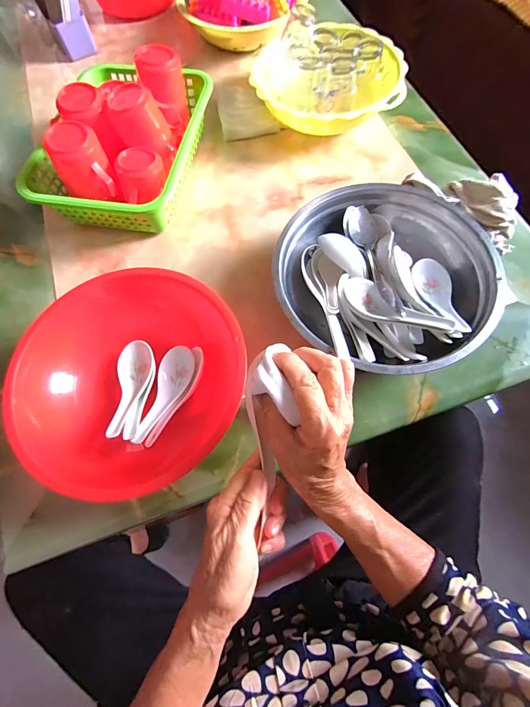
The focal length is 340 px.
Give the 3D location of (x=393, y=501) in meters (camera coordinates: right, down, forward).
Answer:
(0.184, 0.212, 0.488)

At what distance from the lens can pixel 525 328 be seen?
1.427 ft

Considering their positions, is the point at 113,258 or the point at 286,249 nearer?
the point at 286,249

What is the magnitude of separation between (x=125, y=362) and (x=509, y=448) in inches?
43.99

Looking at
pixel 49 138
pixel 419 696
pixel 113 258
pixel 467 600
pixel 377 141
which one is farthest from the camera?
pixel 377 141

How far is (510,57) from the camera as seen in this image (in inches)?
33.91

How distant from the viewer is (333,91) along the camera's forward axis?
557 mm

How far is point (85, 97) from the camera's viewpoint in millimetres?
458

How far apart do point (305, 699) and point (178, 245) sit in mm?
522

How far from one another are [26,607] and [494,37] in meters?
1.50

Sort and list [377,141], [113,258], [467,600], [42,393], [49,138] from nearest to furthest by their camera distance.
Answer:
[467,600] → [42,393] → [49,138] → [113,258] → [377,141]

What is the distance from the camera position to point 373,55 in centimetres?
51.5

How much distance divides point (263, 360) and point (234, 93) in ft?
1.94

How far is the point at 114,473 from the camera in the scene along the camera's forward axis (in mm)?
359

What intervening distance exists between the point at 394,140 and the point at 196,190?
342 millimetres

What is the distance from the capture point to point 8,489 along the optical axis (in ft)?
1.27

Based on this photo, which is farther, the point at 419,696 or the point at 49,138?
the point at 49,138

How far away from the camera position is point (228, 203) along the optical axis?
0.55m

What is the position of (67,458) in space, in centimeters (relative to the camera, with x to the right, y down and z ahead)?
(-20.5, 11.0, 35.4)

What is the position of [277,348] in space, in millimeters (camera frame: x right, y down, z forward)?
(11, -4, 284)

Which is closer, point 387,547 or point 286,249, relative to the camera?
point 387,547

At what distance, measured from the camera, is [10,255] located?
1.696ft

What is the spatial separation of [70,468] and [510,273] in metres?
0.59
